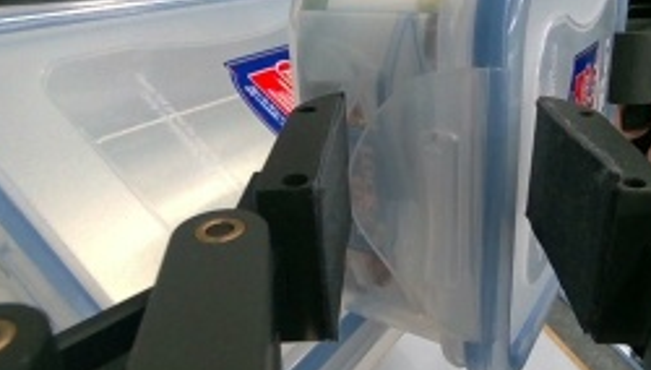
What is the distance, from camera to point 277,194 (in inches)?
3.33

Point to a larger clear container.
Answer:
(87, 128)

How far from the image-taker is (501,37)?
10.0cm

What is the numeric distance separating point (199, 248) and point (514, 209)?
0.069 metres

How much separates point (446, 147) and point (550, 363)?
538mm

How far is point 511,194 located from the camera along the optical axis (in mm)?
113

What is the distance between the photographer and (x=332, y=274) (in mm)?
92

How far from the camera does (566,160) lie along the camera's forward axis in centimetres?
9.2

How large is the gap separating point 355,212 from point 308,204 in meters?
0.065

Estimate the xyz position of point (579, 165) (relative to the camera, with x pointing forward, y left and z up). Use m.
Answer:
(0.087, -0.041, 0.003)

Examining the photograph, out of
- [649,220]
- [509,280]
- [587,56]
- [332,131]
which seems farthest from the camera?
[587,56]

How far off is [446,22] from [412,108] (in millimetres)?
21

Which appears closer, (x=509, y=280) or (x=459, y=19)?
(x=459, y=19)

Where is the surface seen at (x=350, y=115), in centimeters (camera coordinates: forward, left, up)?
(14.0, -0.7, 1.7)

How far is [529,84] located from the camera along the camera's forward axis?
11.7cm

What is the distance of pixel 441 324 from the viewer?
0.140 metres

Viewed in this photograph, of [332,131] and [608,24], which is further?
[608,24]

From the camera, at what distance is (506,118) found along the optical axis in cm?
10.5
